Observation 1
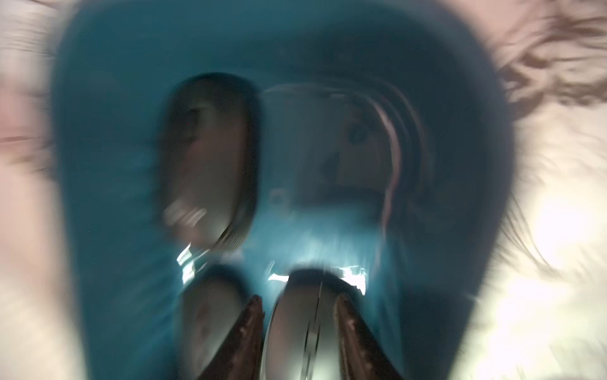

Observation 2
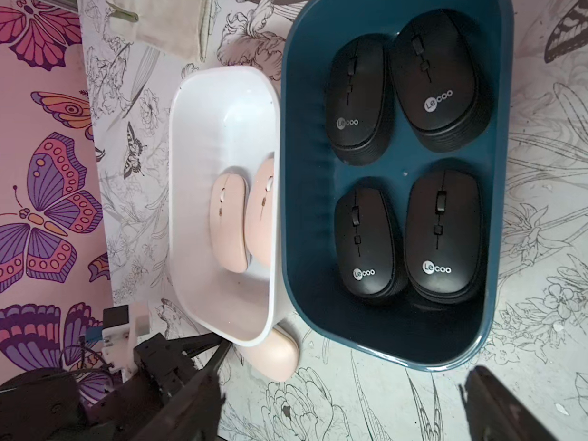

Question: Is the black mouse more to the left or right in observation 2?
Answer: Right.

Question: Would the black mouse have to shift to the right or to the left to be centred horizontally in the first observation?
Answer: Right.

